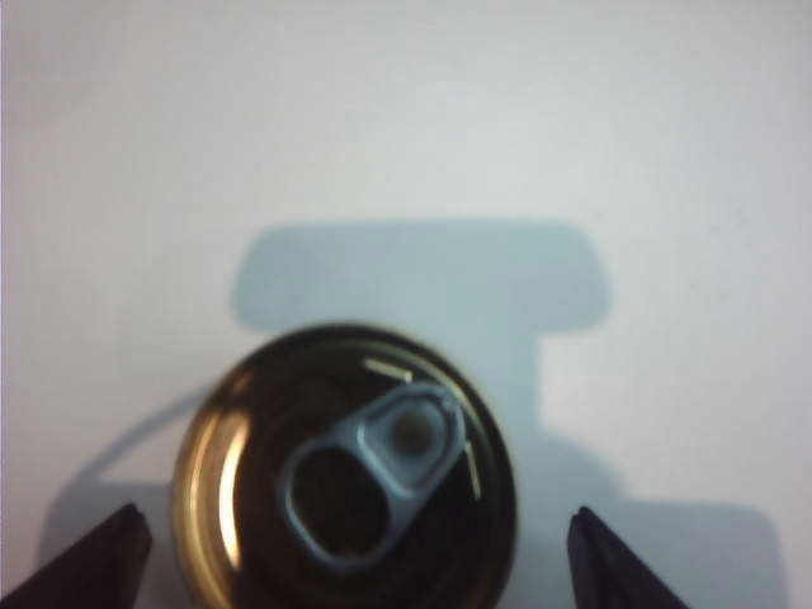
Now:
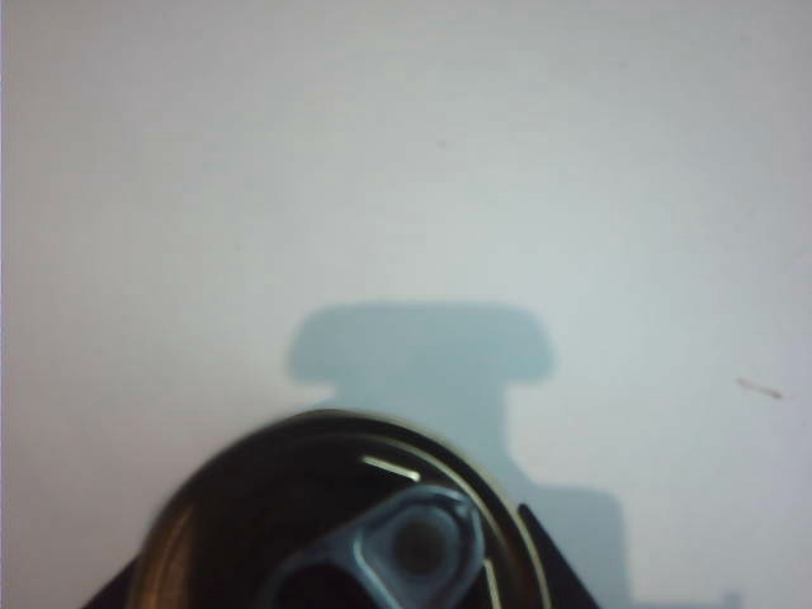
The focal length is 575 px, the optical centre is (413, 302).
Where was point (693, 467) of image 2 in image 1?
out of view
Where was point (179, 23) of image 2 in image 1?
out of view
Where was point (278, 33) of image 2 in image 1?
out of view
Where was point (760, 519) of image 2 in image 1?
out of view
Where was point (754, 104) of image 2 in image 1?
out of view
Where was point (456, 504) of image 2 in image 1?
moved
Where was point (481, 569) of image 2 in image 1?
moved
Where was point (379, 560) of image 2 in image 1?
moved
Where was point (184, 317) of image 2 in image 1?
out of view
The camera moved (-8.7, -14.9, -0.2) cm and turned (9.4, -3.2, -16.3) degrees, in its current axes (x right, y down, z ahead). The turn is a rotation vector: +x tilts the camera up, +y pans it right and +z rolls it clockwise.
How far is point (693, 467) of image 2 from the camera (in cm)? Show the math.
In image 1: out of view, so can't triangulate
Depth ≈ 17.4 cm
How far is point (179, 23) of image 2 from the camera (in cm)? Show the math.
In image 1: out of view, so can't triangulate
Depth ≈ 25.1 cm
